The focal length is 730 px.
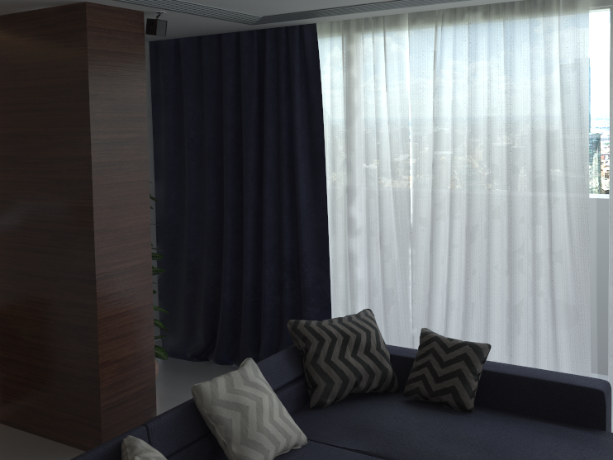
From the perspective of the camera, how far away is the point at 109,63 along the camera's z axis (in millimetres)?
4028

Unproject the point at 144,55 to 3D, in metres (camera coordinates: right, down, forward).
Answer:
(-0.97, -1.04, 4.26)

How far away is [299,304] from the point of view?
214 inches

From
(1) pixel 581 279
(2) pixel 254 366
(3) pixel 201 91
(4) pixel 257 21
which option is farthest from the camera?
(3) pixel 201 91

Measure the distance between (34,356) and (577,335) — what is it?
3.25 m

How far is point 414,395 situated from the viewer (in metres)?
4.10

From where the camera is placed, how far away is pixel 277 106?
523cm

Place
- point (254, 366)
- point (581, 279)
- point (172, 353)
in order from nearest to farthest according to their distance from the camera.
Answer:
point (254, 366) < point (581, 279) < point (172, 353)

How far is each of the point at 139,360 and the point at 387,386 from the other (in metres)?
1.47

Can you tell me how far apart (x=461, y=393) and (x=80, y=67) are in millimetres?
2705

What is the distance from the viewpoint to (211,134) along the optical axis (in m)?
5.54

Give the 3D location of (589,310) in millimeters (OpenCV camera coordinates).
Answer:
(1651, 467, 4396)

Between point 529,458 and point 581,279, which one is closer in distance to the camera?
point 529,458

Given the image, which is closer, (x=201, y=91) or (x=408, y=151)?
(x=408, y=151)

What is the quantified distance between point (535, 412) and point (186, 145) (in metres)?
3.17

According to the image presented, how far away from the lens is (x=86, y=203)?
4037 mm

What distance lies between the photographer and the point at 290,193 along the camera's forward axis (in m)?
5.30

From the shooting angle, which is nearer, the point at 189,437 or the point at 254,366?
the point at 189,437

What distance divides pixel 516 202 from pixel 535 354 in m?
0.93

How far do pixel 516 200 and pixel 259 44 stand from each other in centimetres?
215

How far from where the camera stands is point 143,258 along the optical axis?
4.38 meters

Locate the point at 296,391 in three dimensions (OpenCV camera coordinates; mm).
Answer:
(-59, 875, 4054)

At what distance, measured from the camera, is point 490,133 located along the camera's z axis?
4.53 meters
